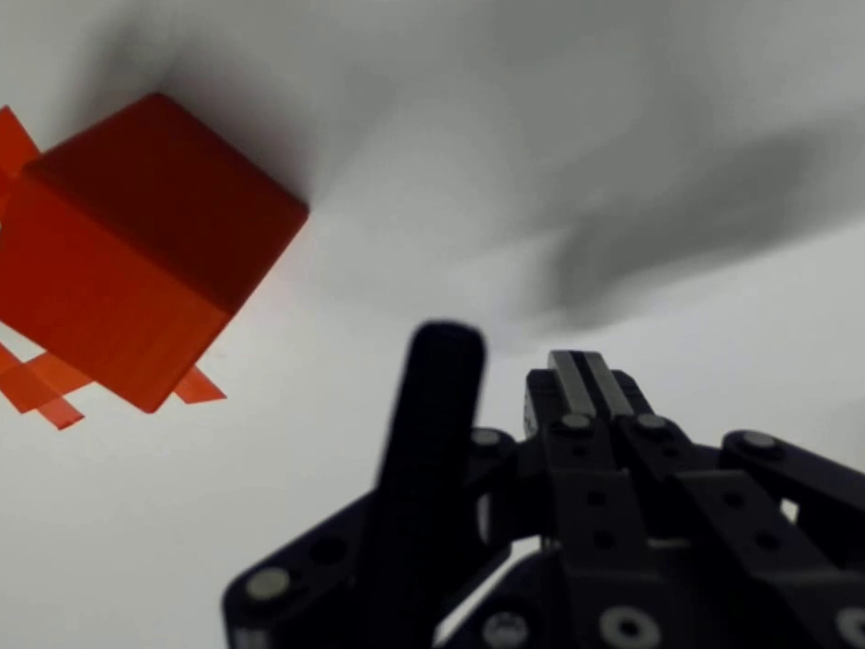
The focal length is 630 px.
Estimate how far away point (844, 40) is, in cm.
13.2
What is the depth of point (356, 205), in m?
0.175
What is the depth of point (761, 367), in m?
0.184
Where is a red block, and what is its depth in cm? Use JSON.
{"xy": [150, 226], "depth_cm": 13.6}
